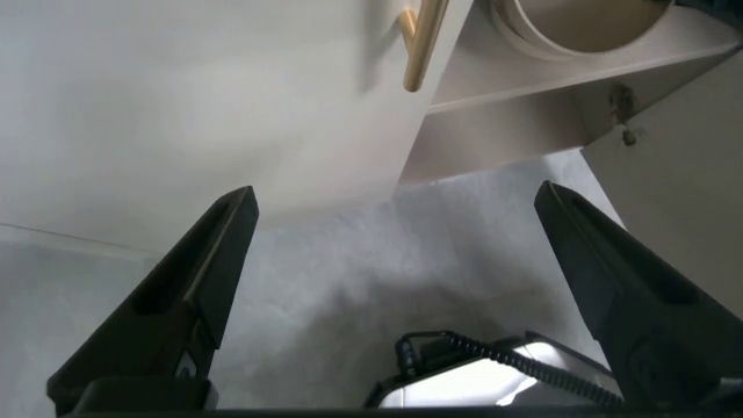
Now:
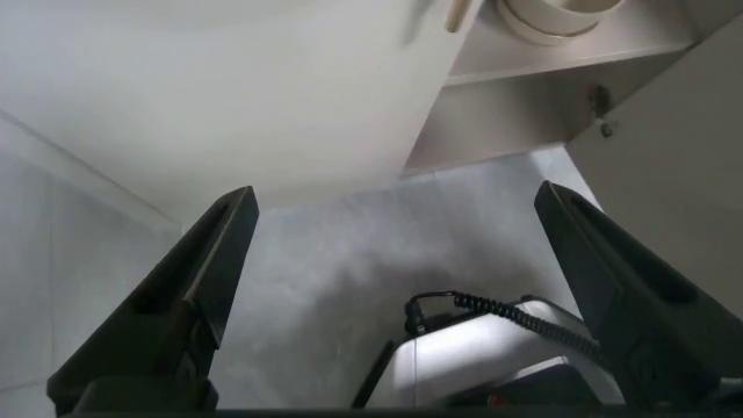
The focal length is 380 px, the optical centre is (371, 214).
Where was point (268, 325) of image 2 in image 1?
[261, 348]
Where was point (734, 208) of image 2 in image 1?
out of view
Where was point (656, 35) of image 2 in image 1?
[694, 34]
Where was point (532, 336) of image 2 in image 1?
[531, 383]
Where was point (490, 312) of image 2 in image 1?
[487, 358]
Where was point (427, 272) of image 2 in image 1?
[428, 289]
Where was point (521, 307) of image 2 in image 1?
[523, 350]
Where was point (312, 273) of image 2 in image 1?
[306, 293]
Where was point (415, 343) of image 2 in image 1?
[403, 391]
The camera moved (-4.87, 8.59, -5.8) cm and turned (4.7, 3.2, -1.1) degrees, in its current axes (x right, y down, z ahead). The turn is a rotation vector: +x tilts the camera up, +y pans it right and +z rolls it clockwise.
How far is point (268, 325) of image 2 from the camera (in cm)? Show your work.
In image 1: (261, 348)
Lens distortion: small
Corrected for the turn = (261, 348) rotated by (-4.7, -3.2, 1.1) degrees = (230, 385)
Shift in y = 385 − 325 = 60 px
Pixels from centre = 385 − 214 = 171 px
Depth = (focal length × move down − pixels from centre × move ahead) ÷ shift = (380 × 8.59 − 171 × (-5.8)) ÷ 60 = (3264.2 − (-991.8)) ÷ 60 = 4256 ÷ 60 = 70.9 cm
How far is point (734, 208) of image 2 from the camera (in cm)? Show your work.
In image 1: out of view, so can't triangulate
Depth ≈ 49.5 cm
